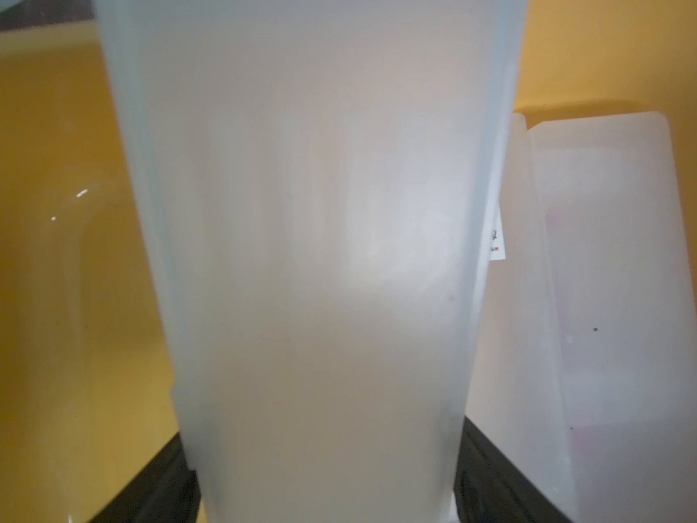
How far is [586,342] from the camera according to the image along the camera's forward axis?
143mm

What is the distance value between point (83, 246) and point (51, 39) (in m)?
0.09

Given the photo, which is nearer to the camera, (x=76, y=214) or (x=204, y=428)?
(x=204, y=428)

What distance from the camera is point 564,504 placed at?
0.14m

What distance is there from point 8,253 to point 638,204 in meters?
0.29

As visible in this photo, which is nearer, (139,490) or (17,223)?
(139,490)

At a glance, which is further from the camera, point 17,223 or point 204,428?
point 17,223

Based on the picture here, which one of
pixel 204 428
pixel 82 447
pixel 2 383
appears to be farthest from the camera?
pixel 82 447

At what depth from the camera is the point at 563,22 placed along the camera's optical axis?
113 millimetres

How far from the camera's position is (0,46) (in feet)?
0.27

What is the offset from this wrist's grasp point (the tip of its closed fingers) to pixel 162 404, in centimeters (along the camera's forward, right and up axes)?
(4.6, -8.7, -1.8)

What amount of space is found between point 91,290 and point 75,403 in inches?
2.05

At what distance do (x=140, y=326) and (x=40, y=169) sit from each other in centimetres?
7.9

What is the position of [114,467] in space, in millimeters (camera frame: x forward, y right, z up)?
(137, -117, -96)

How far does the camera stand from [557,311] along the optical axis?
142mm

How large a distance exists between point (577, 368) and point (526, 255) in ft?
0.17

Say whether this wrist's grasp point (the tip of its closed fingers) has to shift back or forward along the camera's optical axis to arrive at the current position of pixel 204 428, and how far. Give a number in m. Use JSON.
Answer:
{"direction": "back", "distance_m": 0.036}

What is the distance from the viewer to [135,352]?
0.14 meters

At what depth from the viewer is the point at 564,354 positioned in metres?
0.14

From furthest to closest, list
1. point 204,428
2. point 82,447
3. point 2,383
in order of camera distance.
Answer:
point 82,447, point 2,383, point 204,428

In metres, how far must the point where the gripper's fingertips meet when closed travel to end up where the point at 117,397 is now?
0.12

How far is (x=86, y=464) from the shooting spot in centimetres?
13.4

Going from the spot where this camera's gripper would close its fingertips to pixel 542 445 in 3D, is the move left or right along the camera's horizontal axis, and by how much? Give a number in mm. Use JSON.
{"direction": "right", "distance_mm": 94}

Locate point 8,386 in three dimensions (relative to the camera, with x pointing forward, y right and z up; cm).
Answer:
(11.5, -14.7, -5.1)

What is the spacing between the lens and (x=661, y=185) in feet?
0.49

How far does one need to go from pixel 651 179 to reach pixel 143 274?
0.25 m

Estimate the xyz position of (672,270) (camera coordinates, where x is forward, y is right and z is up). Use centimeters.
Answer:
(14.9, 15.1, -0.4)
